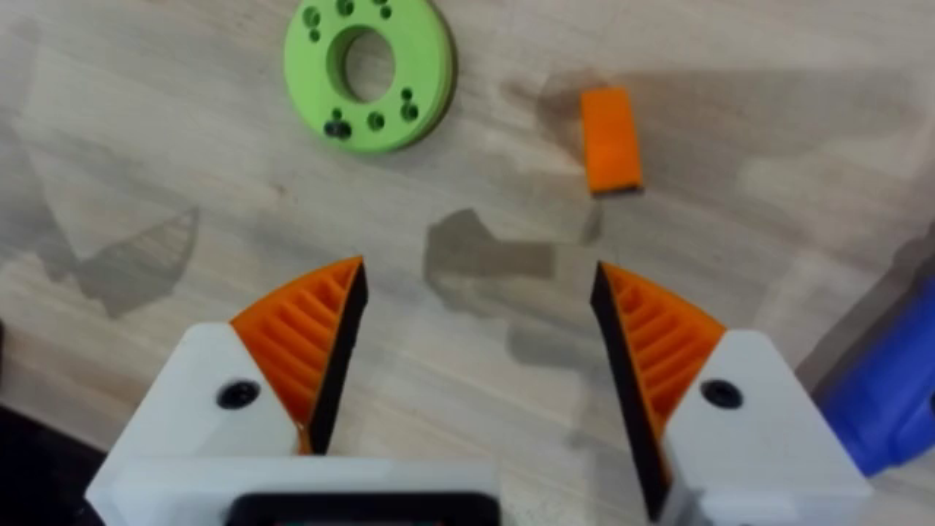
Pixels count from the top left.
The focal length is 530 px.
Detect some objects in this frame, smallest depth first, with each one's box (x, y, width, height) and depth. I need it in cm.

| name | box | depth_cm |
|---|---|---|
| orange rectangular block | [581, 88, 62, 106] | 20.7 |
| blue plastic object | [818, 279, 117, 197] | 25.3 |
| green ring with holes | [285, 0, 169, 152] | 27.4 |

